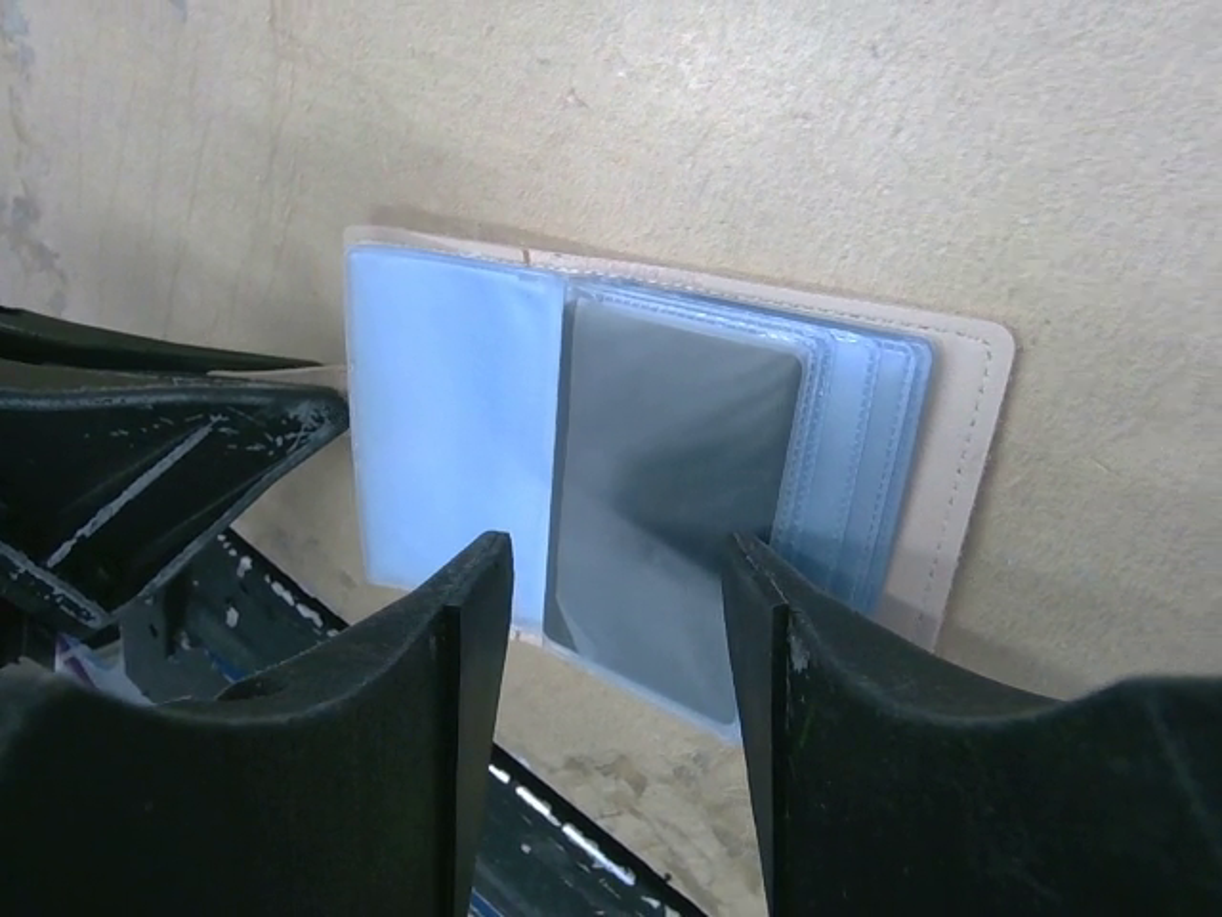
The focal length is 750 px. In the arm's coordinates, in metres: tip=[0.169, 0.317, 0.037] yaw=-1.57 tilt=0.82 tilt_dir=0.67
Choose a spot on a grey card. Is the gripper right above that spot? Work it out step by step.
Grey card: at (673, 469)
Where the gripper would land: (664, 521)
Gap right in the picture ≈ 0.002 m
Gap up in the picture ≈ 0.012 m
Picture right, in the arm's axes = (cos(yaw), sin(yaw)) = (cos(-1.57), sin(-1.57)) = (0.001, -1.000)
Picture up, in the arm's axes = (-sin(yaw), cos(yaw)) = (1.000, 0.001)
Move = gap right × picture right + gap up × picture up = 0.002 × (0.001, -1.000) + 0.012 × (1.000, 0.001) = (0.012, -0.002) m
New position = tip + move = (0.169, 0.317) + (0.012, -0.002) = (0.181, 0.315) m
Distance to move = √(0.012² + (-0.002)²) = 0.012 m
Lined up (within 0.02 m)? 0.012 < 0.02, so yes
